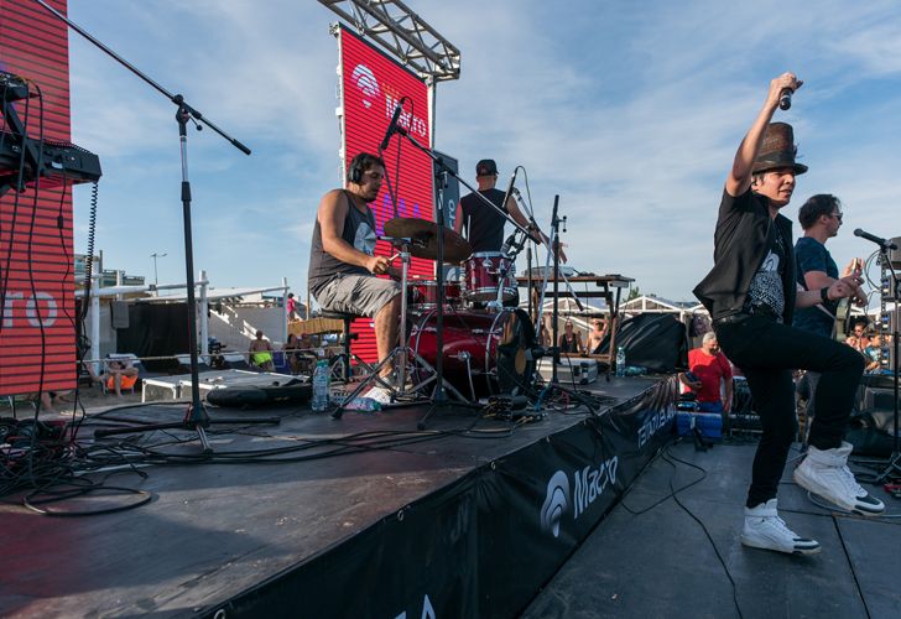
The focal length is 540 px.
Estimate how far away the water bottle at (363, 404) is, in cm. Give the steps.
Opposite edges: (346, 405), (381, 408)
Actual size across the view ≈ 20.9 cm
Apparent size = √((381 - 346)² + (408 - 405)²) = 35 px
Depth = focal length · actual size / apparent size = 540 · 20.9 / 35 = 322.5 cm
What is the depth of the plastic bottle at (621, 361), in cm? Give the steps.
Opposite edges: (620, 346), (621, 376)
Actual size across the view ≈ 35.8 cm
Apparent size = √((621 - 620)² + (376 - 346)²) = 30 px
Depth = focal length · actual size / apparent size = 540 · 35.8 / 30 = 644.4 cm
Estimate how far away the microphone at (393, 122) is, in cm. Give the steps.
Opposite edges: (404, 97), (383, 151)
Actual size across the view ≈ 35.0 cm
Apparent size = √((404 - 383)² + (151 - 97)²) = 58 px
Depth = focal length · actual size / apparent size = 540 · 35.0 / 58 = 325.9 cm
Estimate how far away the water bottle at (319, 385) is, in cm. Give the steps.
Opposite edges: (321, 358), (320, 411)
Actual size across the view ≈ 32.2 cm
Apparent size = √((321 - 320)² + (411 - 358)²) = 53 px
Depth = focal length · actual size / apparent size = 540 · 32.2 / 53 = 328.1 cm
